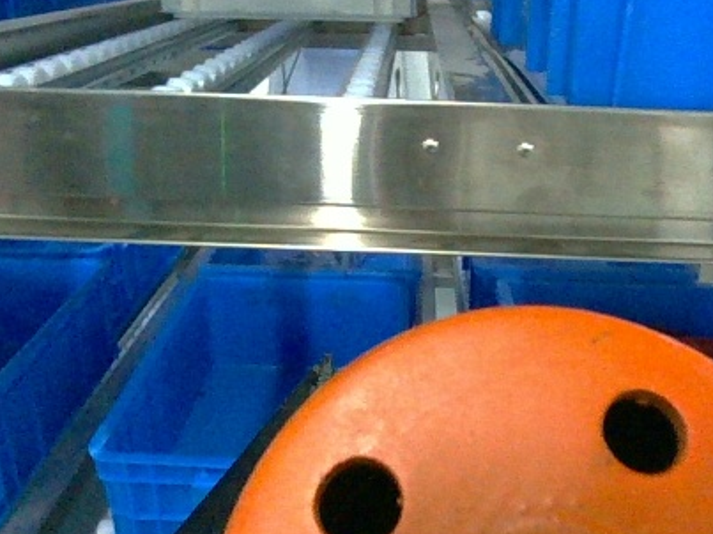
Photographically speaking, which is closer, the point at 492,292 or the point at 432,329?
the point at 432,329

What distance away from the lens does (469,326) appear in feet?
0.262

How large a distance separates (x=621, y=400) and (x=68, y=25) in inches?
36.30

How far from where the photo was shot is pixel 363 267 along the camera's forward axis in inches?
44.07

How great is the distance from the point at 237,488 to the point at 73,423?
3.373ft

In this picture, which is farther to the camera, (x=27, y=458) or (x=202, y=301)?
(x=202, y=301)

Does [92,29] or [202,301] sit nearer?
[92,29]

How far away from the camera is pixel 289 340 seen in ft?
3.728

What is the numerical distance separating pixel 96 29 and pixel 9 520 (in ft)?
1.985

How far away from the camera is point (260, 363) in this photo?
1.155 meters

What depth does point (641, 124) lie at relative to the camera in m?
0.402

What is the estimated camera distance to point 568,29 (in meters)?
0.416

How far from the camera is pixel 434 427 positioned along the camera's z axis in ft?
0.243

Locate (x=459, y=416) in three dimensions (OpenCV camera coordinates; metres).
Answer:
(0.011, 0.015, 0.074)

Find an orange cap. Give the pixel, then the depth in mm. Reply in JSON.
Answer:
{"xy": [559, 483], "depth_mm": 69}

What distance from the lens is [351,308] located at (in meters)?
1.107

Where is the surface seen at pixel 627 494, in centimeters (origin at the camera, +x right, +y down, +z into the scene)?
(2.6, 2.2, 6.8)

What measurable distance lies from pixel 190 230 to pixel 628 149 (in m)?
0.276
